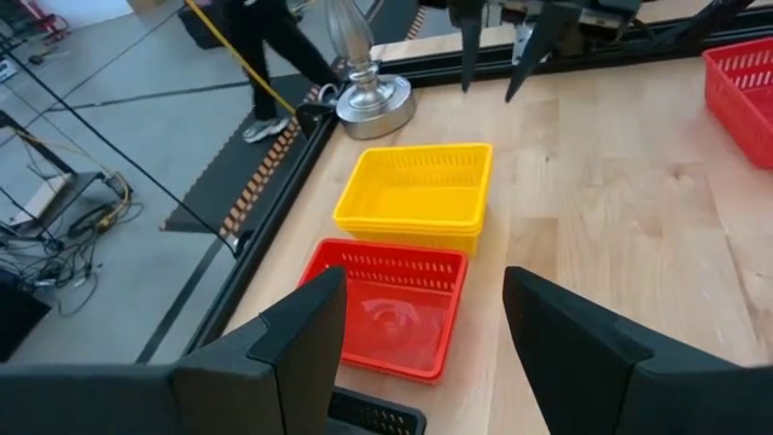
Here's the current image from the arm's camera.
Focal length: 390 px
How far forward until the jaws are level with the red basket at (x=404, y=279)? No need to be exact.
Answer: About 252 mm
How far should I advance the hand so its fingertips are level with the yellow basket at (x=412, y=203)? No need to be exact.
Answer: About 352 mm
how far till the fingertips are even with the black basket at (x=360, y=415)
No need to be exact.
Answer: About 134 mm
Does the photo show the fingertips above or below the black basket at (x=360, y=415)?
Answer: Above
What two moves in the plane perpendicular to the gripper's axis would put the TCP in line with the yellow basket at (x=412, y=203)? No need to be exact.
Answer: Right 16 mm, down 85 mm
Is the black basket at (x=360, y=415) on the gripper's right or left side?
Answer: Left
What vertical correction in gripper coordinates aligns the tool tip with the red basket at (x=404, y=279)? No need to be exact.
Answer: Down 133 mm
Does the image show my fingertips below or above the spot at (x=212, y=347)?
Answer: Above
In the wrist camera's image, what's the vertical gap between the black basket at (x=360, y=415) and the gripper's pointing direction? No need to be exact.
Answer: Down 187 mm
